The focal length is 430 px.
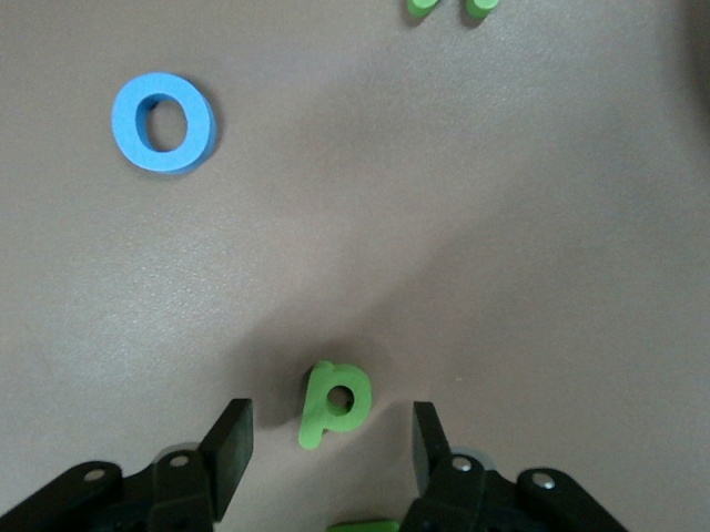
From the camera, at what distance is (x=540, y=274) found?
0.532ft

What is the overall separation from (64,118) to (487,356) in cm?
17.6

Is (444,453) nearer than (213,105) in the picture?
Yes

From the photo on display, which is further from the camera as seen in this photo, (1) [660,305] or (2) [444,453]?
(1) [660,305]

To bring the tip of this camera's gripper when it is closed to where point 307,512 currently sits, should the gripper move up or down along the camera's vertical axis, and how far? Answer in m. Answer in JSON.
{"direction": "down", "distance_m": 0.036}

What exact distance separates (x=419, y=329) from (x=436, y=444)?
0.155 ft

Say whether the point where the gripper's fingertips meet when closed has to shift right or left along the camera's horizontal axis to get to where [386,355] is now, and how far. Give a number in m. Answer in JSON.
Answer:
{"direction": "right", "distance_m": 0.021}

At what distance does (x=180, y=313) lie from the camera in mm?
159

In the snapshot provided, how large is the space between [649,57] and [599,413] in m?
0.135

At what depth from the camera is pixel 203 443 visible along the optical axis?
124 millimetres

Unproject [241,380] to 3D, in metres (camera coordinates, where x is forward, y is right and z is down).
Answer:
(0.164, -0.045, 0.042)

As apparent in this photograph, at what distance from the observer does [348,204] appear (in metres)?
0.156

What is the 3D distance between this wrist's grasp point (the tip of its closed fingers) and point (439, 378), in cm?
4.7

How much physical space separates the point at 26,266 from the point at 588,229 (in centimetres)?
20.8

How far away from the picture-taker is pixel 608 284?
0.164 m

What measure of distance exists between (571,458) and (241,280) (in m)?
0.150

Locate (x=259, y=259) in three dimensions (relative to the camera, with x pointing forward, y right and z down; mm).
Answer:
(158, -36, -4)

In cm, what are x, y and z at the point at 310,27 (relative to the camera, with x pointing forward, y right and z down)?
(14.7, -1.7, -8.4)

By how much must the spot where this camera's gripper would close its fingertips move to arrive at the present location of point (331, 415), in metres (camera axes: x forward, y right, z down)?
(-0.008, 0.000, -0.010)

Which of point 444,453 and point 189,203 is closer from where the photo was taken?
point 444,453

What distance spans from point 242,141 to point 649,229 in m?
0.154

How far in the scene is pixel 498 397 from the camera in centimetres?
16.9

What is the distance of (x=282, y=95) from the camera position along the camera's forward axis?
15.0 centimetres

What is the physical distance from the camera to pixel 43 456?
0.167m

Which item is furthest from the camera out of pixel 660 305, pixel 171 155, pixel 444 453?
pixel 660 305

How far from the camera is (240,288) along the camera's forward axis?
15.9 cm

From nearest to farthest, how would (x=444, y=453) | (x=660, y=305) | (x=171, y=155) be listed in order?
(x=444, y=453) → (x=171, y=155) → (x=660, y=305)
